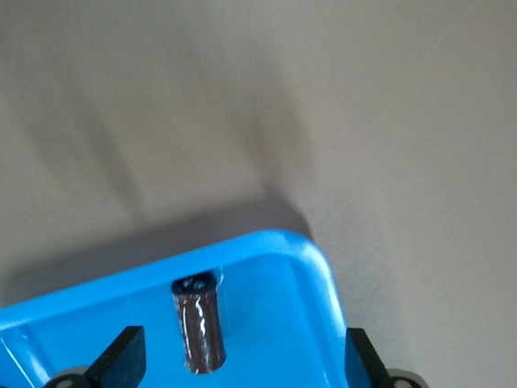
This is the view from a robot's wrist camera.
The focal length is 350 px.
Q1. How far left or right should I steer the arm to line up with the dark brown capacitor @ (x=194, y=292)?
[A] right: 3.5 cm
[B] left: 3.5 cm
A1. B

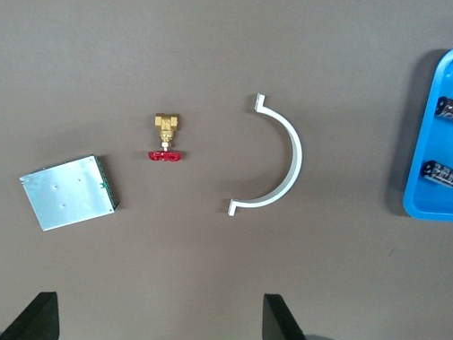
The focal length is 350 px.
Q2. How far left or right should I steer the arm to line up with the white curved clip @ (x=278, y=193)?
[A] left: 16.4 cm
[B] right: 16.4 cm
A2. B

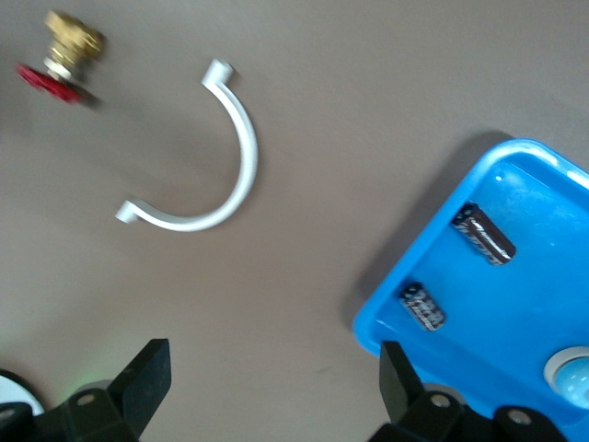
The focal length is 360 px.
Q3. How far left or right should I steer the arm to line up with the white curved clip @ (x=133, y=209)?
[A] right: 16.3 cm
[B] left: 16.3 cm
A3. B

